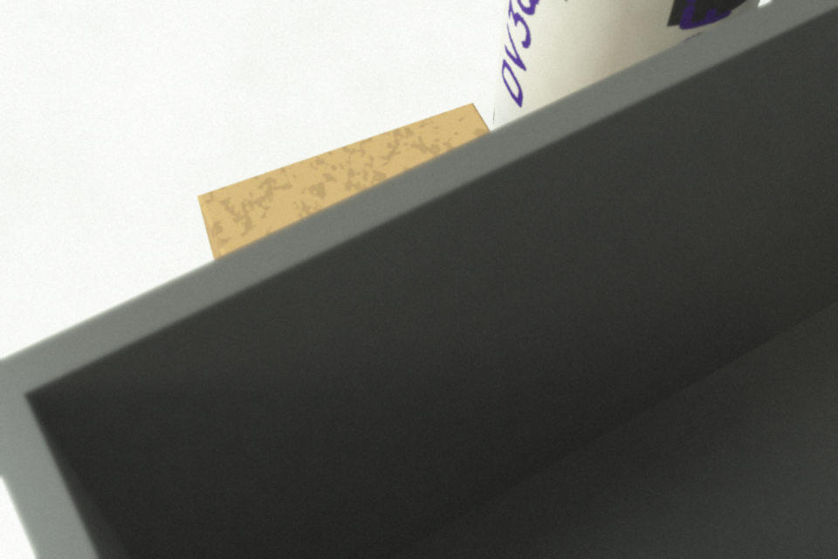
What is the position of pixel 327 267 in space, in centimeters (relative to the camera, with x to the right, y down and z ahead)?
(-1.0, -0.1, 12.5)

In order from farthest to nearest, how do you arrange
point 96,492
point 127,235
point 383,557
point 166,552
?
1. point 127,235
2. point 383,557
3. point 166,552
4. point 96,492

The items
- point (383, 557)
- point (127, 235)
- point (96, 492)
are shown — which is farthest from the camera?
point (127, 235)

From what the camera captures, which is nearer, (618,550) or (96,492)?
(96,492)

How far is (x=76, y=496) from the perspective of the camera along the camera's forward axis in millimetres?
115

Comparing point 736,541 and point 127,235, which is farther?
point 127,235

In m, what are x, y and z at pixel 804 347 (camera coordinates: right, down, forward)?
(0.086, 0.015, 0.250)

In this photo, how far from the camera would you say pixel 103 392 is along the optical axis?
0.12 meters

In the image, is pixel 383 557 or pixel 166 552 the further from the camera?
pixel 383 557

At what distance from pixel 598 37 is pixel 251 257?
12.0 centimetres

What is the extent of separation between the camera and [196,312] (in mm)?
118

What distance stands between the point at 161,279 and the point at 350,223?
0.15 metres

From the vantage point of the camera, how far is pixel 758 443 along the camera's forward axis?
237 millimetres

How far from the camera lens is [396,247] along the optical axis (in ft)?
0.43

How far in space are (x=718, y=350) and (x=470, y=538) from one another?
0.07 meters

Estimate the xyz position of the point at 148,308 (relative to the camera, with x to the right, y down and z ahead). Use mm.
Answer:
(-28, 3, 118)

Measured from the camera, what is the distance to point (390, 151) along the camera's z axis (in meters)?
0.25

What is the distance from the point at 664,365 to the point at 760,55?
0.305 ft

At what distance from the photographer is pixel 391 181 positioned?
5.00 inches

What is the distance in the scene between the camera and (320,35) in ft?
0.99

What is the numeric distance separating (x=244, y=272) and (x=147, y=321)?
1.1 cm

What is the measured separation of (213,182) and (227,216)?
4.0 centimetres

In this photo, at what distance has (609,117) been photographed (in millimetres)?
133
